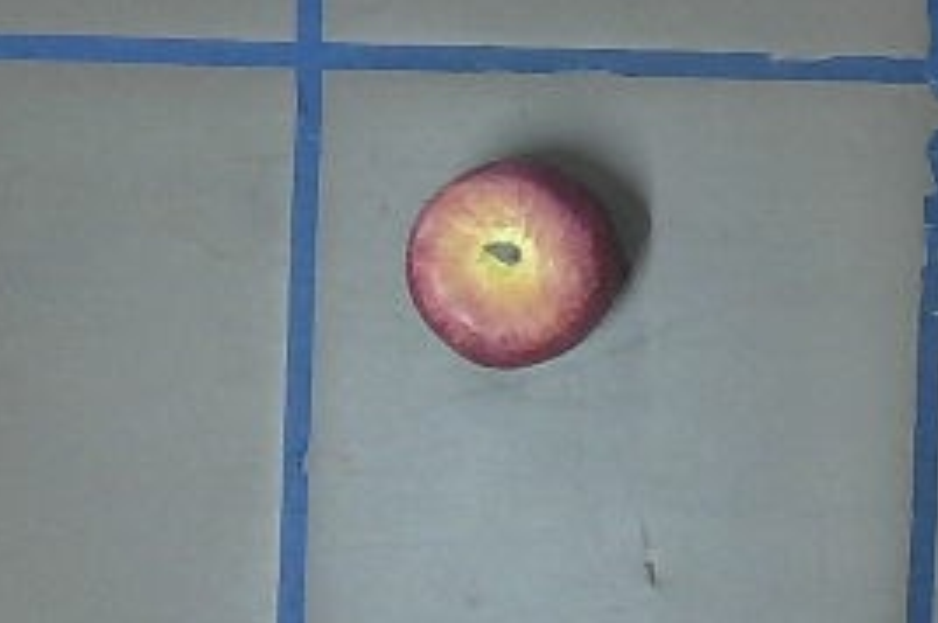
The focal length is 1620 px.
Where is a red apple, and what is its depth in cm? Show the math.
Position in the image: (516, 267)
Endpoints: (440, 335), (586, 189)
Span in pixels = √((586 - 440)² + (335 - 189)²) = 206 px
True span ≈ 7.1 cm
Distance from the camera = focal length · true span / span in pixels = 1620 · 7.1 / 206 = 55.8 cm
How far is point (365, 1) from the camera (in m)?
0.614
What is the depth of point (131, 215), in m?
0.622
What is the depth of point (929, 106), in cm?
60.4
